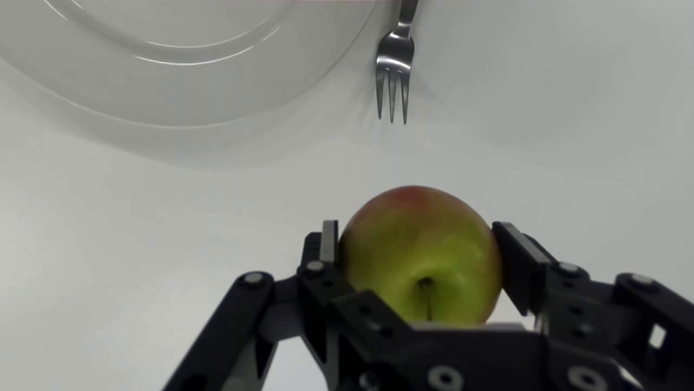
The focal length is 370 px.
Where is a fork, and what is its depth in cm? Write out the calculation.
Position in the image: (395, 52)
Edge pixels: (375, 58), (412, 62)
Apparent span = √((412 − 375)² + (62 − 58)²) = 37 px
Real span ≈ 2.5 cm
Distance from the camera = focal length × real span ÷ apparent span = 370 × 2.5 ÷ 37 = 25.0 cm
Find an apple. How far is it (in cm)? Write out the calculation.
Position in the image: (419, 247)
Edge pixels: (342, 244), (499, 264)
Apparent span = √((499 − 342)² + (264 − 244)²) = 158 px
Real span ≈ 6.1 cm
Distance from the camera = focal length × real span ÷ apparent span = 370 × 6.1 ÷ 158 = 14.3 cm
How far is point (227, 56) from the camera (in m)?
0.234
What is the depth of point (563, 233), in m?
0.314
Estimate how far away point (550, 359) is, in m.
0.075
